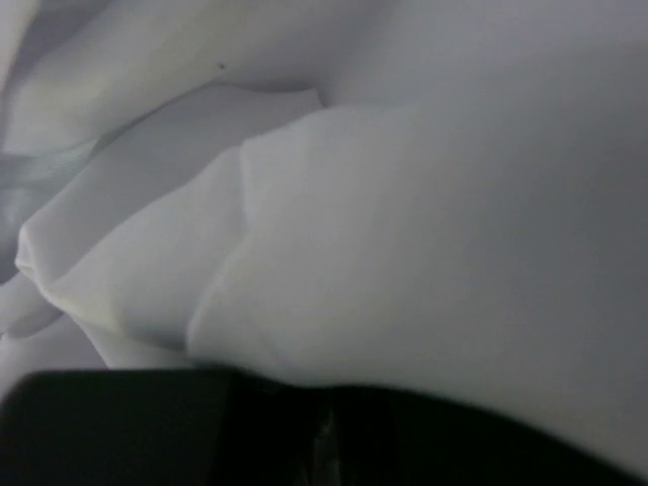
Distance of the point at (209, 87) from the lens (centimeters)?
15 centimeters

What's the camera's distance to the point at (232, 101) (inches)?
6 inches

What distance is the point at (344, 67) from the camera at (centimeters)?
13 centimeters

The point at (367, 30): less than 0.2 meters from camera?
yes

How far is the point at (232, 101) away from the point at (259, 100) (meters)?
0.01 meters

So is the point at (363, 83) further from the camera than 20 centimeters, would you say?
no

